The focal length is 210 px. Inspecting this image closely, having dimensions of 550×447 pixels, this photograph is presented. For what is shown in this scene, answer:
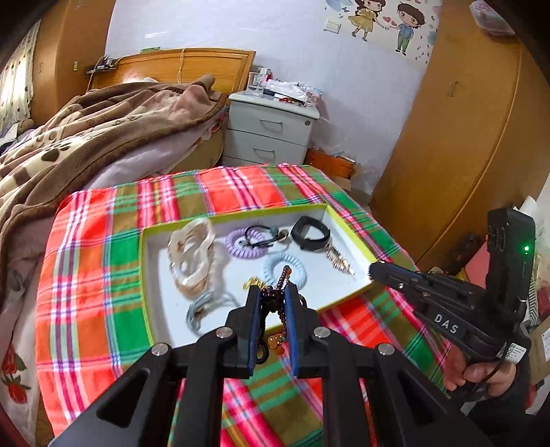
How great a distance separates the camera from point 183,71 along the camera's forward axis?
96.0cm

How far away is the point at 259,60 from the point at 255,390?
149.3 centimetres

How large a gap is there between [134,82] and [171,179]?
3.815 ft

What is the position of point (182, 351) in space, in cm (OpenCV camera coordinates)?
(-3.5, 4.5, 6.9)

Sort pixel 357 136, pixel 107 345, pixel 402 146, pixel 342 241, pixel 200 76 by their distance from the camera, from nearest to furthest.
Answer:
1. pixel 107 345
2. pixel 342 241
3. pixel 200 76
4. pixel 402 146
5. pixel 357 136

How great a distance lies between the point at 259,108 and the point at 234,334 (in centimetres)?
92.0

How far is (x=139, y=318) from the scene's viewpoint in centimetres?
17.3

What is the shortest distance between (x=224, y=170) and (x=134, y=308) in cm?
28.7

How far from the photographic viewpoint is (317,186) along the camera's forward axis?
1.418 feet

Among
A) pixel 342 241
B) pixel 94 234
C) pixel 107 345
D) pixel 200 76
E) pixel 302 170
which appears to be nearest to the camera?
pixel 107 345

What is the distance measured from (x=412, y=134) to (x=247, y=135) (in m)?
0.976

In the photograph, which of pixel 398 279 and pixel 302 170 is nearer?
pixel 398 279

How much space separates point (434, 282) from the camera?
0.157m

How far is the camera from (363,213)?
40.1 cm

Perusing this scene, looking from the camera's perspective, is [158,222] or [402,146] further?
[402,146]

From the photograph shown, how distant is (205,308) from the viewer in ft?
0.655

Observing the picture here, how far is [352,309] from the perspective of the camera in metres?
0.241

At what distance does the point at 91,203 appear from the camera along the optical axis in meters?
0.250

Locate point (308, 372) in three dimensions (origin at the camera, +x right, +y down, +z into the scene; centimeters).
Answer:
(1.3, 4.9, 6.4)

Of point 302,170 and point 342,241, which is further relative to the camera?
point 302,170

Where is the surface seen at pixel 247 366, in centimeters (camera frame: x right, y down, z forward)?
(-0.8, 4.5, 6.3)

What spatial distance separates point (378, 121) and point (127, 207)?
4.684 feet

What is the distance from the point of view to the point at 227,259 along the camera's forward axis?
0.251 meters
